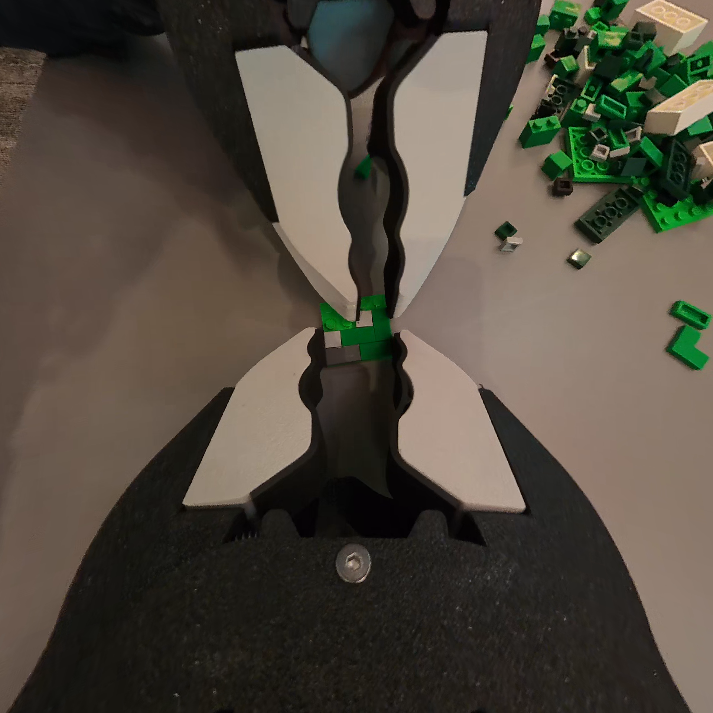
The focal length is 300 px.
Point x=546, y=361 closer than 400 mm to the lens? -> Yes
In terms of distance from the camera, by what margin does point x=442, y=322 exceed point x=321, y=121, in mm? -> 64 mm
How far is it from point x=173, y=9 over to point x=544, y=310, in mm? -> 168 mm
